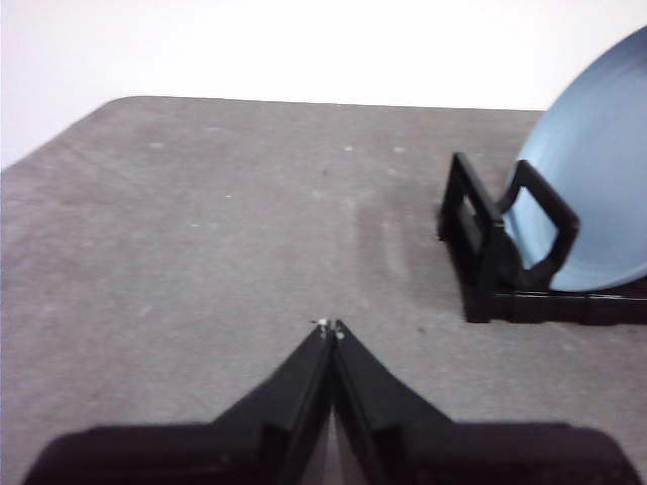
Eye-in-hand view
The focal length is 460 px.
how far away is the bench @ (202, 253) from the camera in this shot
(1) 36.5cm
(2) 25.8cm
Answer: (1) 36.5cm
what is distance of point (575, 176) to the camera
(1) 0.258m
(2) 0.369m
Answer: (2) 0.369m
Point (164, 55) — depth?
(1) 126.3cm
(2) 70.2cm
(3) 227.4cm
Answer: (2) 70.2cm
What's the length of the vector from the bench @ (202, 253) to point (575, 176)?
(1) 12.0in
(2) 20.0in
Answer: (1) 12.0in
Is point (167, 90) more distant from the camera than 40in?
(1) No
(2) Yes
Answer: (1) No
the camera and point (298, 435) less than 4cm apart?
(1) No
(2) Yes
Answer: (1) No
